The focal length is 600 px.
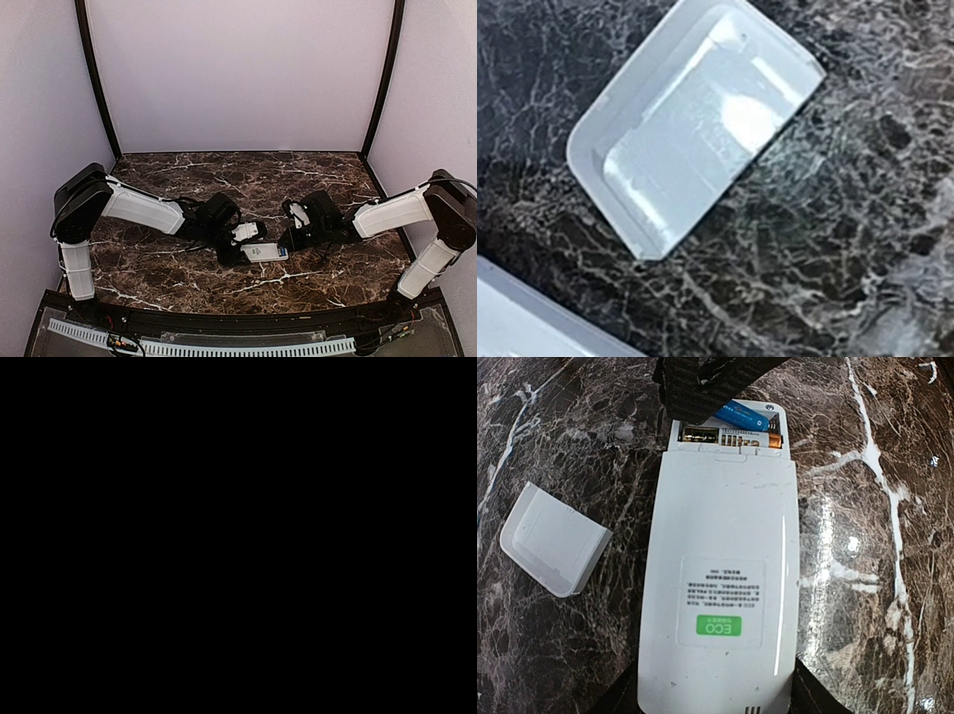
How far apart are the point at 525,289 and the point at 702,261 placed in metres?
0.04

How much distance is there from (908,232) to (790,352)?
0.110ft

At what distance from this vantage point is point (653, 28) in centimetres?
14.9

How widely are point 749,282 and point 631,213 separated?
3.2cm

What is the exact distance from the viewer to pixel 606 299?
0.14 m

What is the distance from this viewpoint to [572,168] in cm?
13.8

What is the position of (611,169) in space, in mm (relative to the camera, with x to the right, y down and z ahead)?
(-25, -2, 142)

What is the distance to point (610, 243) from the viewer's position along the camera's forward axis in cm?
14.3

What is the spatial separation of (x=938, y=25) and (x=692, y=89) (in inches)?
2.23

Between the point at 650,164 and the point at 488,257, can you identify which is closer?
the point at 650,164

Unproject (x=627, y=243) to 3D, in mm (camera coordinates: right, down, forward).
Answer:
(-19, 14, 127)

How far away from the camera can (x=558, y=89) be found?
0.528ft

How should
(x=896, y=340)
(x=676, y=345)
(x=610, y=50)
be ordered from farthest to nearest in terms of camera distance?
(x=610, y=50), (x=676, y=345), (x=896, y=340)

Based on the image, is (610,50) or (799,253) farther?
(610,50)

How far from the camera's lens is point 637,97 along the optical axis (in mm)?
140

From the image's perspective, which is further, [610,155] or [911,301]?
[610,155]

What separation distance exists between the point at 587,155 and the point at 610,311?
3.7 cm

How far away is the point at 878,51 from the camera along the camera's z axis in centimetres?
12.0

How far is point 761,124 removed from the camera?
12.8 cm

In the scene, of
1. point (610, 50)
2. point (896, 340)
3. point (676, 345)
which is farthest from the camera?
point (610, 50)

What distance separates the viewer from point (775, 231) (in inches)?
4.88

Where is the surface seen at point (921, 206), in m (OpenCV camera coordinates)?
(0.039, 0.005, 0.111)
